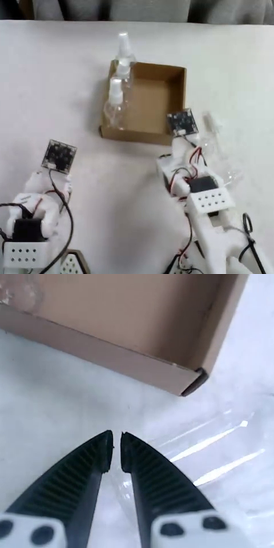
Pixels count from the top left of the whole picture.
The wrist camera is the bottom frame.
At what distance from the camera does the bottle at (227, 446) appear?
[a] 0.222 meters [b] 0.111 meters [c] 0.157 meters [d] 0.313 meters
[c]
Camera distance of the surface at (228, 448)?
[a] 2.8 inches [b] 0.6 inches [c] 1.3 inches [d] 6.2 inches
[d]
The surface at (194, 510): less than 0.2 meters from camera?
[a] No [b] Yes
[b]
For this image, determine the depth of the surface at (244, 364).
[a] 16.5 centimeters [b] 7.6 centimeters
[a]
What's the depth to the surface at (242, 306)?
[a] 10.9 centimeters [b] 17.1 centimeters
[b]
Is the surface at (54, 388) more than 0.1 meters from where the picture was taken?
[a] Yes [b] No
[a]
